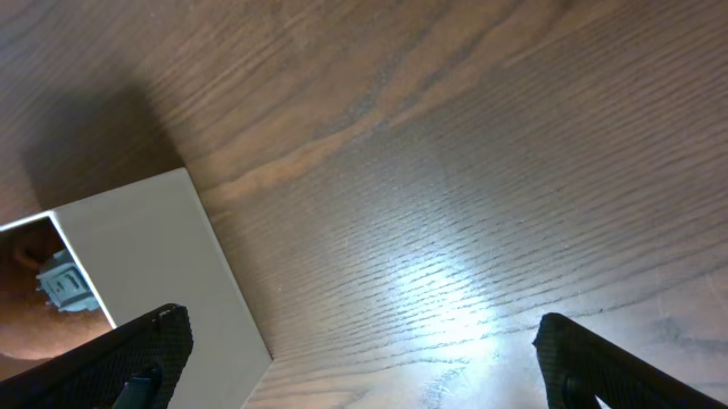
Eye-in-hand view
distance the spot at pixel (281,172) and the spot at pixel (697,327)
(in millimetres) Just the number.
281
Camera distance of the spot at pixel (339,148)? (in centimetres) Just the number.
24.7
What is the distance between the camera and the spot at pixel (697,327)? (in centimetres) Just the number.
22.1
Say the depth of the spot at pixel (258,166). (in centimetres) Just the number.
26.8
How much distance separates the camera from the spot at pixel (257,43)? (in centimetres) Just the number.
24.1
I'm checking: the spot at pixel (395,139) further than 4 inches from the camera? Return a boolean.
True
